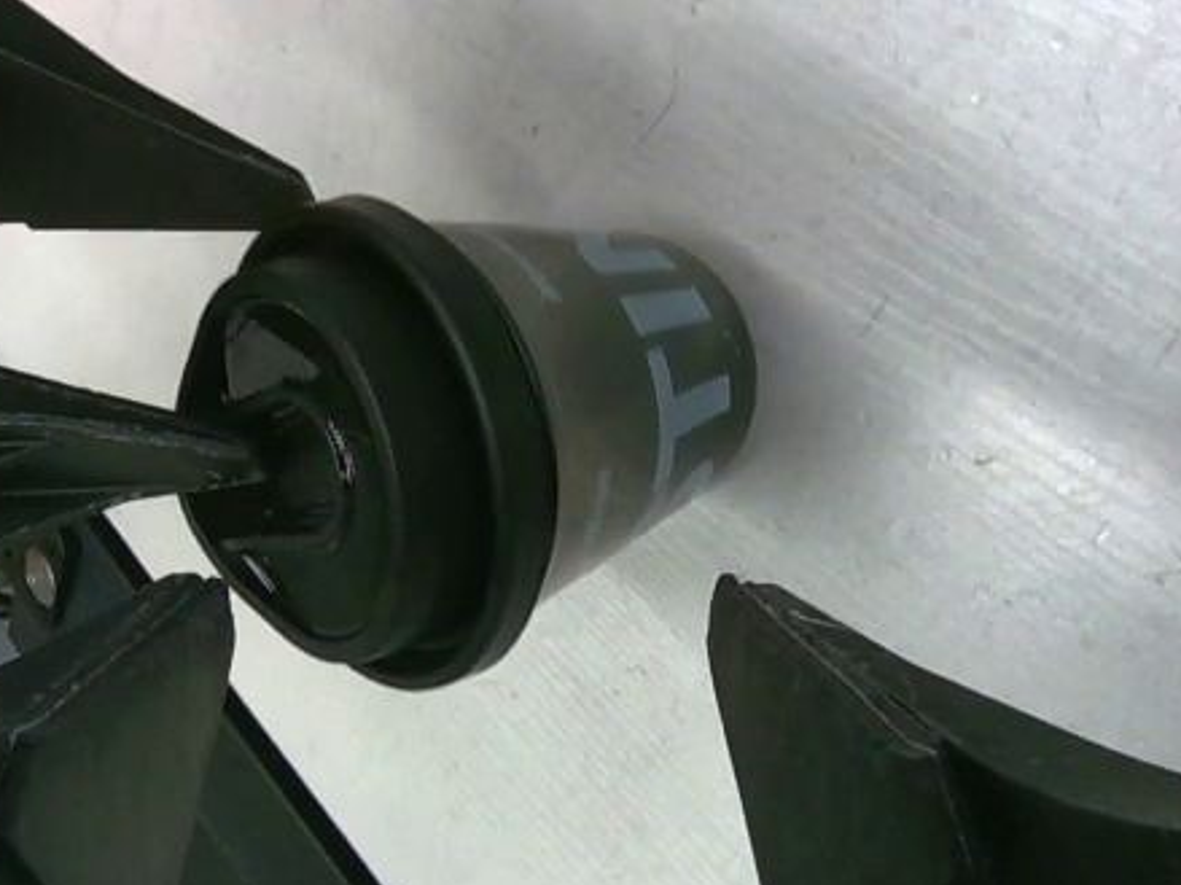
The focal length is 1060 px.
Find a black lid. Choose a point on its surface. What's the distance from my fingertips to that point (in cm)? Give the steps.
Where the fingertips would meet: at (449, 557), depth ≈ 14.9 cm
Black lid: at (359, 348), depth ≈ 16.3 cm
Ahead = object depth - fingertip depth = 16.3 - 14.9 = 1.4 cm
Right of the fingertips ≈ -1.4 cm
Down from the fingertips ≈ -3.0 cm
Total distance = √(ahead² + right² + down²) = √(1.4² + (-1.4)² + (-3.0)²) = 3.6 cm
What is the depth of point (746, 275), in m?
0.24
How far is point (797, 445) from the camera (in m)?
0.24
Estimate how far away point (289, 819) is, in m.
0.43
